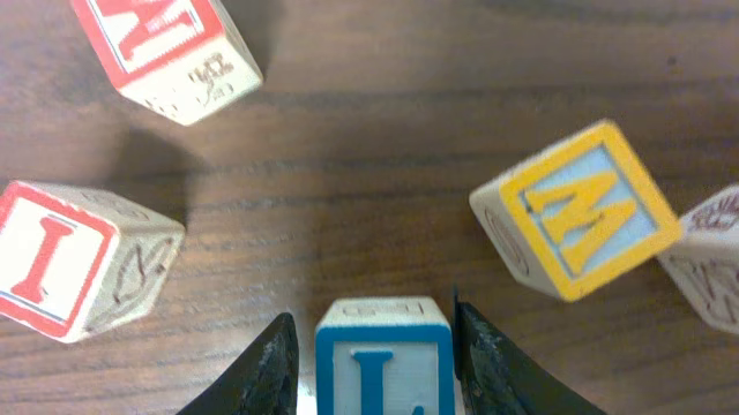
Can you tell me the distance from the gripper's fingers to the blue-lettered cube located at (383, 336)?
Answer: The separation between the fingertips and the blue-lettered cube located at (383, 336) measures 1.5 centimetres.
